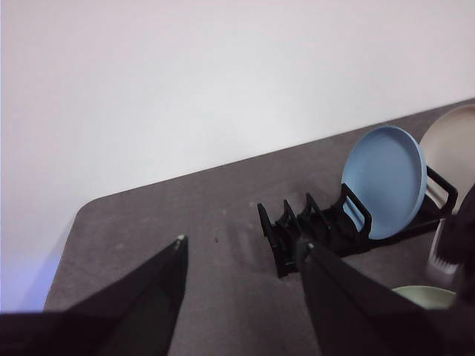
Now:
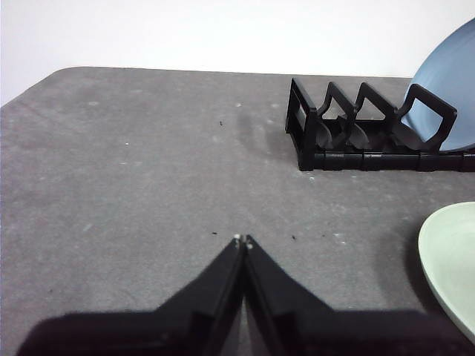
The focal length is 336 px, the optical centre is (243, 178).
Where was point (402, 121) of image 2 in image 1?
[343, 208]
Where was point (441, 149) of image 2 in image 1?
[369, 238]
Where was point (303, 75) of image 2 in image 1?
[268, 153]
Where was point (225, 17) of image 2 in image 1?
[195, 133]
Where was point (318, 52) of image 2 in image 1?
[274, 133]
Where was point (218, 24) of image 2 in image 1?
[190, 139]
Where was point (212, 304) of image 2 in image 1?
on the gripper
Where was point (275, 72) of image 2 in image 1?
[245, 156]
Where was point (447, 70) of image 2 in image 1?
[365, 164]
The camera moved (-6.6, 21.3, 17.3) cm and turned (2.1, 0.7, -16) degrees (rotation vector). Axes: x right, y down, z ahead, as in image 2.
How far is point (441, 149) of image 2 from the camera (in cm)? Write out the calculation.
Match in image 1: (369, 238)
Lens distortion: small
With the camera's turn undone = (369, 238) rotated by (-2.1, -0.7, 16) degrees = (342, 282)
Disparity in y = 282 − 149 = 133 px
Pixels from centre = 282 − 178 = 104 px
Depth = (focal length × move down − pixels from centre × move ahead) ÷ disparity = (336 × 21.3 − 104 × 17.3) ÷ 133 = (7156.8 − 1799.2) ÷ 133 = 5357.6 ÷ 133 = 40.3 cm
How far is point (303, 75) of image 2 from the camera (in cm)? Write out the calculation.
Match in image 1: (268, 153)
Lens distortion: small
With the camera's turn undone = (268, 153) rotated by (-2.1, -0.7, 16) degrees = (268, 172)
Disparity in y = 172 − 75 = 97 px
Pixels from centre = 172 − 178 = -6 px
Depth = (focal length × move down − pixels from centre × move ahead) ÷ disparity = (336 × 21.3 − (-6) × 17.3) ÷ 97 = (7156.8 − (-103.8)) ÷ 97 = 7260.6 ÷ 97 = 74.9 cm
